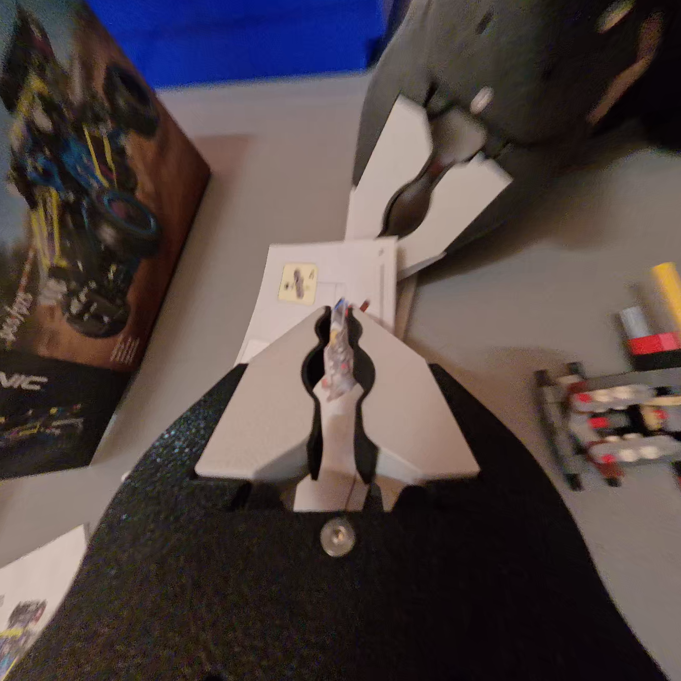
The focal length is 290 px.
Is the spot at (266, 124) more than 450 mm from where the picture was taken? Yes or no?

No

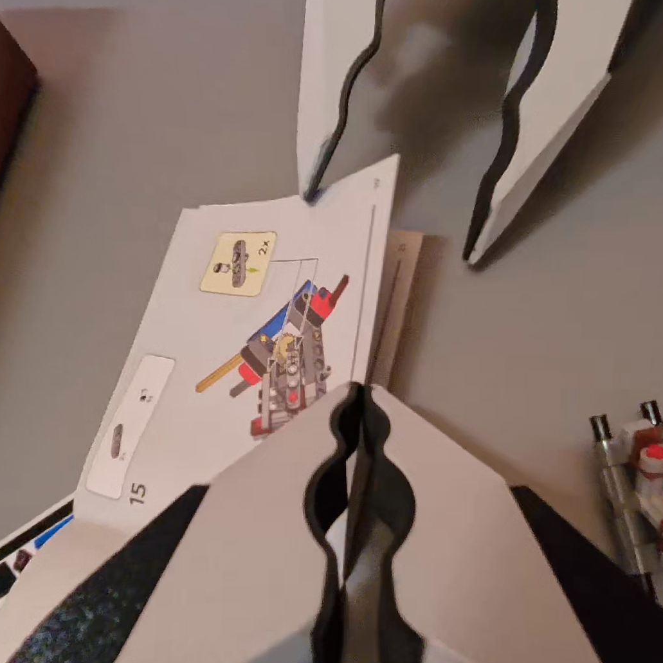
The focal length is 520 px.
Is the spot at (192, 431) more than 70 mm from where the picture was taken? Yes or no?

Yes

